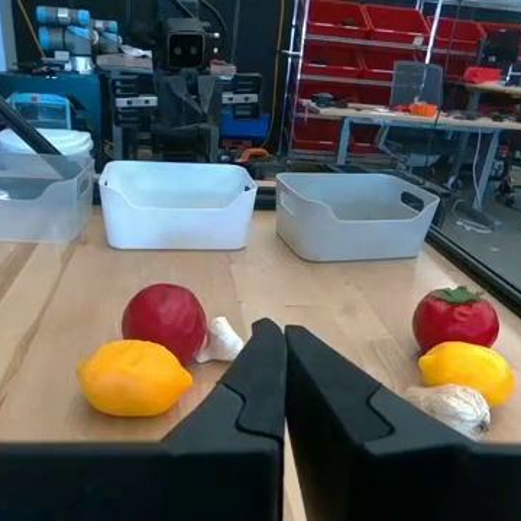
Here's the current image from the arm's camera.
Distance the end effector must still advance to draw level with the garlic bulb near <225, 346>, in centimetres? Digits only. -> 23.8
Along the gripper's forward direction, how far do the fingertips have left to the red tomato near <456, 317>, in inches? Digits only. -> 10.1
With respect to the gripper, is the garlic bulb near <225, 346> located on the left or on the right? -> left
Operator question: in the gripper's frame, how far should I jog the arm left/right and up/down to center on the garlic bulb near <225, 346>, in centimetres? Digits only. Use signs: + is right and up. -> (-2.5, -14.3)
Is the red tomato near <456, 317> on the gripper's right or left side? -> right
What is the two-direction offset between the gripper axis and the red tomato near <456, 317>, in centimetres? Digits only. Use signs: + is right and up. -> (16.9, -12.6)
